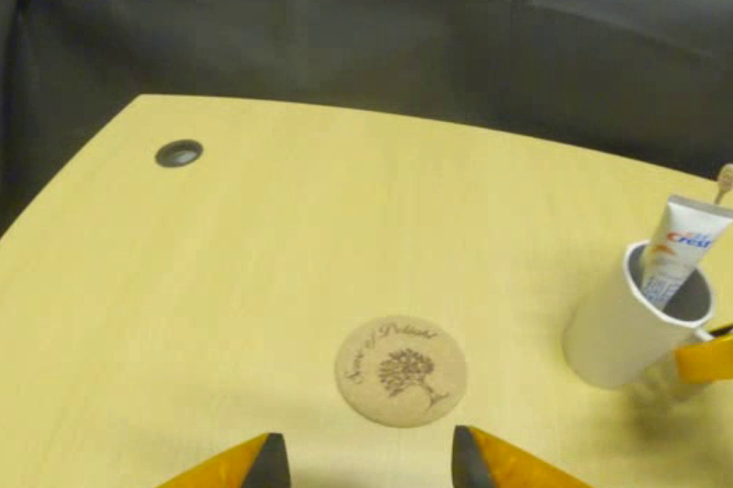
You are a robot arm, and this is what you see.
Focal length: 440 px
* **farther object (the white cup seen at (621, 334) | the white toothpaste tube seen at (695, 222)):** the white cup
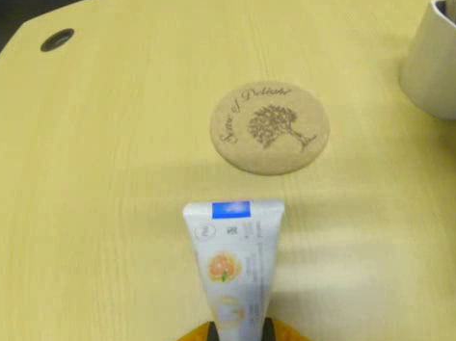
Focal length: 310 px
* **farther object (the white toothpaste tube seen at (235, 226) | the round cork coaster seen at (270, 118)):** the round cork coaster
